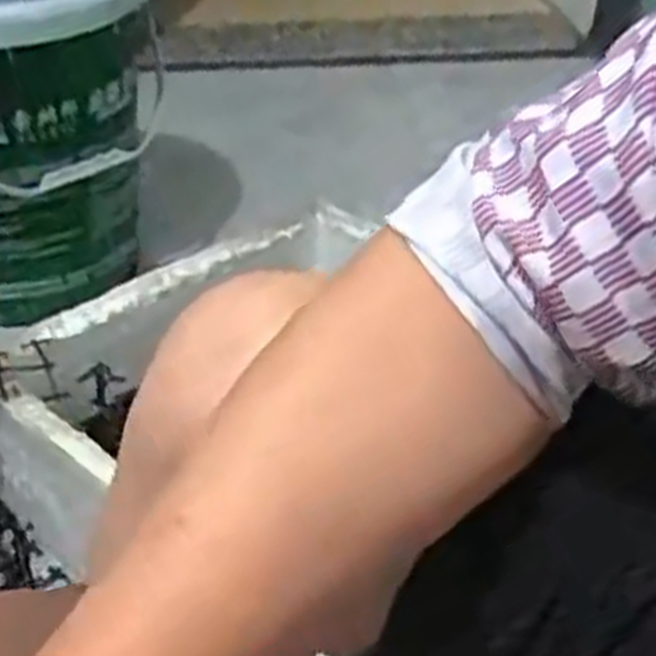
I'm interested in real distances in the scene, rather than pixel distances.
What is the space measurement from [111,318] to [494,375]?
65.3 cm

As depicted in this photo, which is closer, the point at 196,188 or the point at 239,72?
the point at 196,188

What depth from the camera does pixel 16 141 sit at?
101.8 centimetres

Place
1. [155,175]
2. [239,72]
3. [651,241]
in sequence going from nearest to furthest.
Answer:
[651,241], [155,175], [239,72]

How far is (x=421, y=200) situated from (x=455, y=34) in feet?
5.12

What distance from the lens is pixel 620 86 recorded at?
0.958ft

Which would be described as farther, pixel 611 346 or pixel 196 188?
pixel 196 188

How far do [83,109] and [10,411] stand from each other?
1.058 ft

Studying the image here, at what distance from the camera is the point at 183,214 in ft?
4.08

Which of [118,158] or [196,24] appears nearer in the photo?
[118,158]

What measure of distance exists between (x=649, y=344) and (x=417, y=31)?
158.7cm

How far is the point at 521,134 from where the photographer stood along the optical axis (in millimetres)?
323

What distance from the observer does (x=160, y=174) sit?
1.17 meters

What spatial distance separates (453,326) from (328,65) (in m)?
1.48

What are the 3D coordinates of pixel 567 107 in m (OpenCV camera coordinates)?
(0.064, -0.059, 0.315)

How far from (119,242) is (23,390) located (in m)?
0.37

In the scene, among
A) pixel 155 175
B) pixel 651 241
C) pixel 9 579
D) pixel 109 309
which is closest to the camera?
pixel 651 241

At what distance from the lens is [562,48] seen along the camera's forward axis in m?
1.88

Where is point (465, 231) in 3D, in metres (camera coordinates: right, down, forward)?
(0.039, -0.027, 0.326)

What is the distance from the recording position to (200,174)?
1.25 m

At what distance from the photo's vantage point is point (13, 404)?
2.741 feet

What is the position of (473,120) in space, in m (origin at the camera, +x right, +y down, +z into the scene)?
(0.226, -0.323, 1.819)

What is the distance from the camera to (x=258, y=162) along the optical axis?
1.45 meters
